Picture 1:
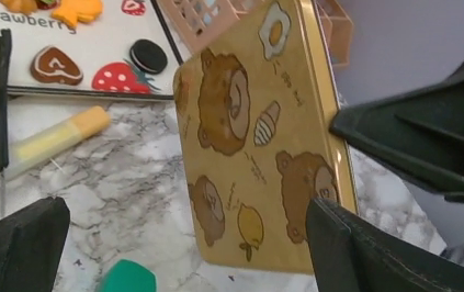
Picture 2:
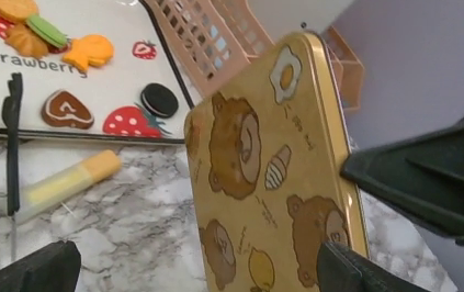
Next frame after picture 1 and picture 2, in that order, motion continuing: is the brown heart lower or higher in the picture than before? lower
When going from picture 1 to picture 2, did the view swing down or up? up
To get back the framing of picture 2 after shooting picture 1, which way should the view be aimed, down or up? up
